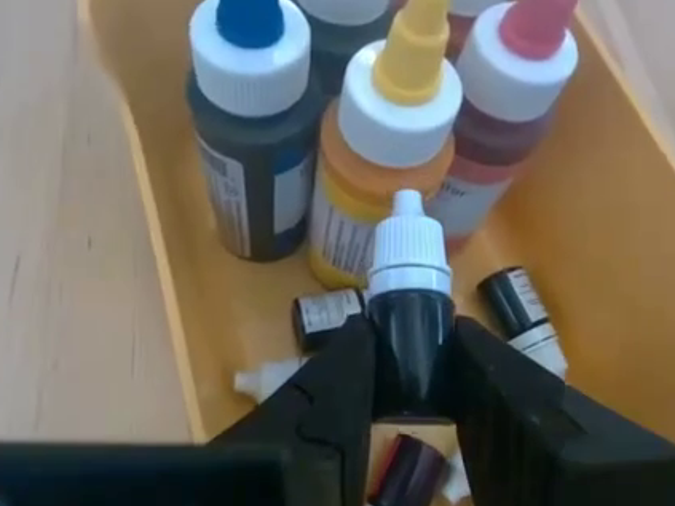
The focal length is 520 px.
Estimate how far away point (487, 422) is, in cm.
7.8
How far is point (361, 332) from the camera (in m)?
0.094
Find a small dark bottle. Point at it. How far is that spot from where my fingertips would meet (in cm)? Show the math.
Where the fingertips would meet: pixel (408, 350), depth ≈ 10.9 cm
Small dark bottle: pixel (407, 300), depth ≈ 9.5 cm
Forward = object depth − fingertip depth = 9.5 − 10.9 = -1.4 cm
Right of the fingertips ≈ -0.2 cm
Down from the fingertips ≈ -1.2 cm
Total distance = √(forward² + right² + down²) = √((-1.4)² + (-0.2)² + (-1.2)²) = 1.9 cm
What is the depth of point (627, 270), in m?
0.160
